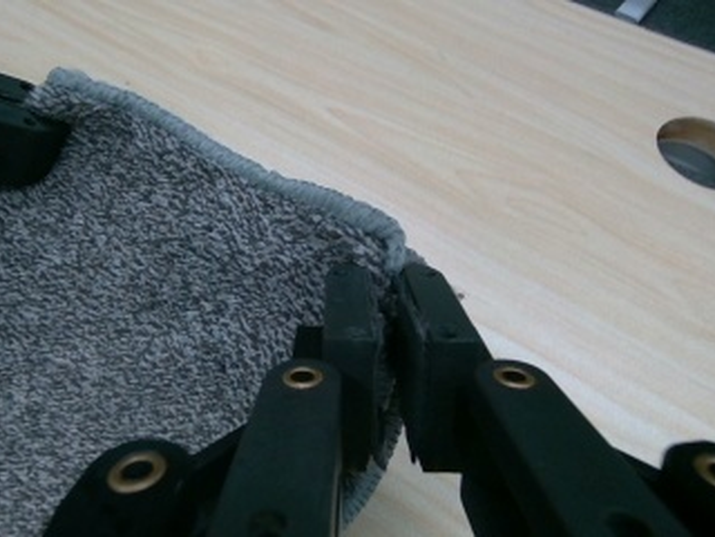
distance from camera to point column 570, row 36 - 29 centimetres
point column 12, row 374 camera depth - 12 centimetres
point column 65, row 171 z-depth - 12 centimetres
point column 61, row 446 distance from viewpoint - 11 centimetres
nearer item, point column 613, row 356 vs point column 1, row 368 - point column 1, row 368
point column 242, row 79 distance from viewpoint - 26 centimetres
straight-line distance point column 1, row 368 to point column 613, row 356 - 20 centimetres
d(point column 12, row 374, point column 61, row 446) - 2 centimetres
